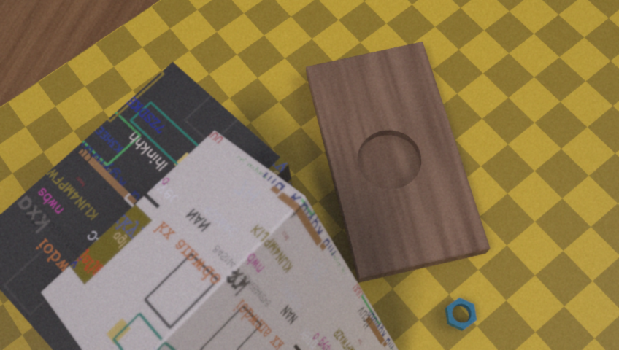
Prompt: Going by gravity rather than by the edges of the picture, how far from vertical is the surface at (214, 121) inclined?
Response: 90°

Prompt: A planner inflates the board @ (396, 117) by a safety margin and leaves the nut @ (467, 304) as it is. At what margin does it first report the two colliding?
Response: 14 mm

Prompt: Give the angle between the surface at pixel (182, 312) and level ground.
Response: 23°

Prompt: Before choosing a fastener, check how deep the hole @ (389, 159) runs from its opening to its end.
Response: 5 mm

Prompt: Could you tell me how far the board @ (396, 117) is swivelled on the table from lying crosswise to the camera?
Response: 77°

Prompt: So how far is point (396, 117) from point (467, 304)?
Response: 75 mm

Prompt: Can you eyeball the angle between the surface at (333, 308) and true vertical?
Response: 23°

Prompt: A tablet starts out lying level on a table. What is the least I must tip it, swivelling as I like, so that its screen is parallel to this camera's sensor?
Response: 20°

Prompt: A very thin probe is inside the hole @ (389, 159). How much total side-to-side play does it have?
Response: 24 mm

